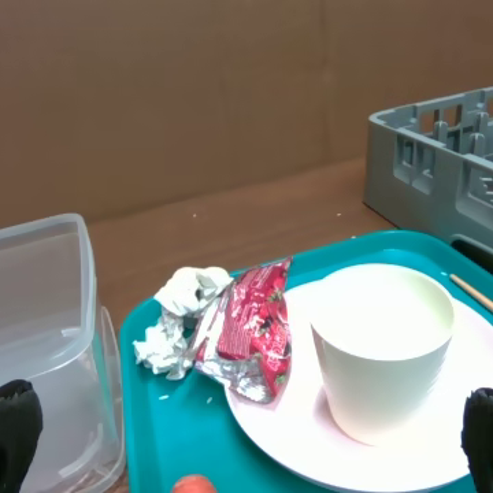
> If the small white cup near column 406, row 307 were moved to the right, would it end up farther from the gripper?
Yes.
> Would moving right or moving left take the gripper toward the round white plate near column 289, row 426?
right
> Is the small white cup located up or down from the round white plate near column 289, row 426, as seen in the picture?
up
